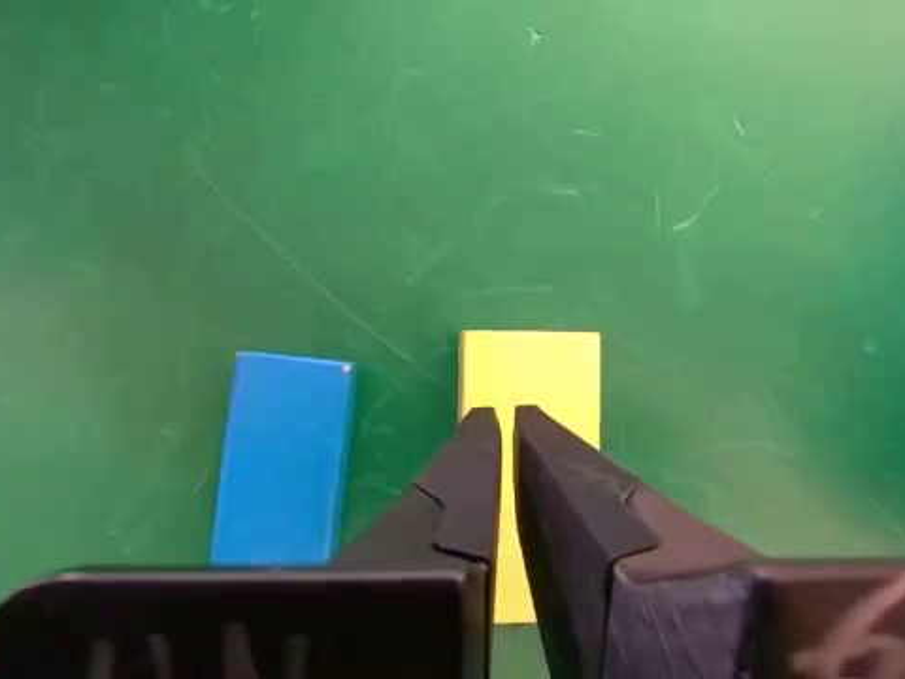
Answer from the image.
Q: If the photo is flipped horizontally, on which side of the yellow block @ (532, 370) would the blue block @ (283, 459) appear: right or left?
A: right
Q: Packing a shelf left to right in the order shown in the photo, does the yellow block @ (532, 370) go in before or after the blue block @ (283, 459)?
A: after
